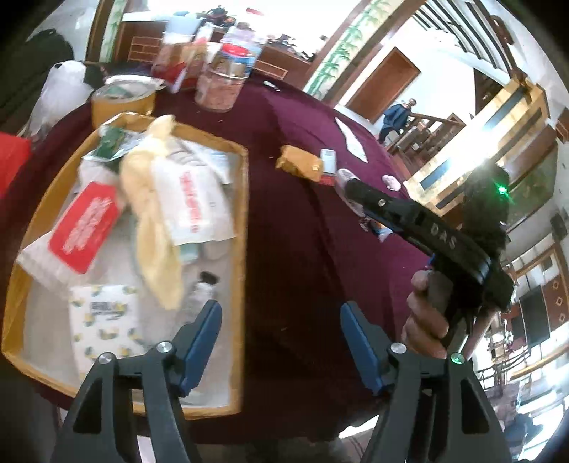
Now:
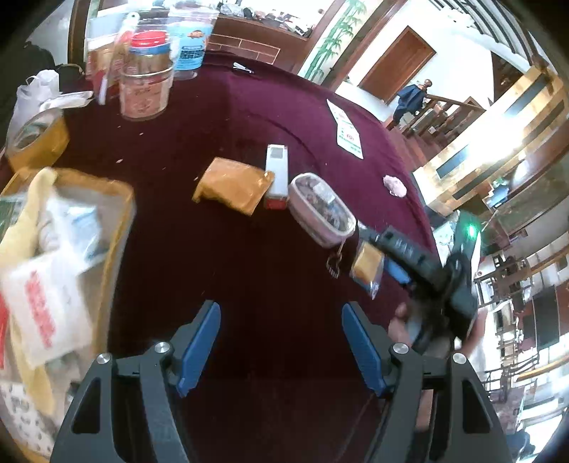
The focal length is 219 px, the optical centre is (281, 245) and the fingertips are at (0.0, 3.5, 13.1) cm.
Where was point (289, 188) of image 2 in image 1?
[334, 172]
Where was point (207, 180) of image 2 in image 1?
[286, 156]
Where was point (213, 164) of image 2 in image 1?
[288, 147]
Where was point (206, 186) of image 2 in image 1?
[287, 160]
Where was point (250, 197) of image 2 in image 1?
[316, 171]
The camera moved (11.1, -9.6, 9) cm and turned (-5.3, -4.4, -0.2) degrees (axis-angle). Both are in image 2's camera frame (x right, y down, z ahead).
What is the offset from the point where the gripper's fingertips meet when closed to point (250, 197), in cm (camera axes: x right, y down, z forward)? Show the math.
Same point in image 1: (316, 171)
Lens distortion: small
Without the rotation = (316, 171) rotated by (5.3, 4.4, 0.2) degrees = (335, 146)
Parallax in x = 335 - 250 = 85 px
Pixels from centre = 335 - 281 = 54 px
Depth = (focal length * move right - pixels from centre * move ahead) / parallax = (219 * 11.1 - 54 * 9) / 85 = (2430.9 - 486) / 85 = 1944.9 / 85 = 22.9 cm
Right of the camera = (x - centre x) * depth / focal length = (250 - 281) * 22.9 / 219 = -3.2 cm
Down from the camera = (y - centre y) * depth / focal length = (197 - 245) * 22.9 / 219 = -5.0 cm
Offset = (right, down, depth) - fingertips = (-3.2, -5.0, 22.9) - (0.0, 3.5, 13.1) = (-3.2, -8.5, 9.8) cm
Between the fingers? no
